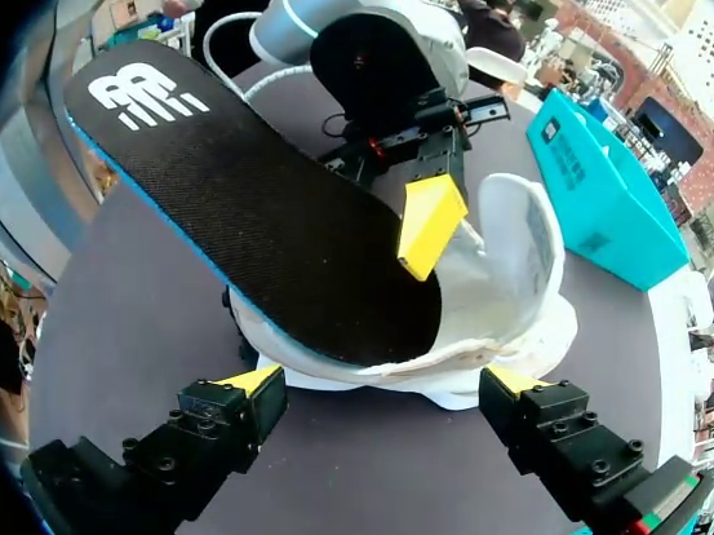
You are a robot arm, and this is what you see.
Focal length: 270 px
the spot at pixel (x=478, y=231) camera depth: 30 centimetres
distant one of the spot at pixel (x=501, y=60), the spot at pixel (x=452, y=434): the spot at pixel (x=501, y=60)
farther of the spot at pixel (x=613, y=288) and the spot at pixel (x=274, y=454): the spot at pixel (x=613, y=288)
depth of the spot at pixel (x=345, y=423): 18 centimetres
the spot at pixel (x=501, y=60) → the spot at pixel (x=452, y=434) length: 173 centimetres
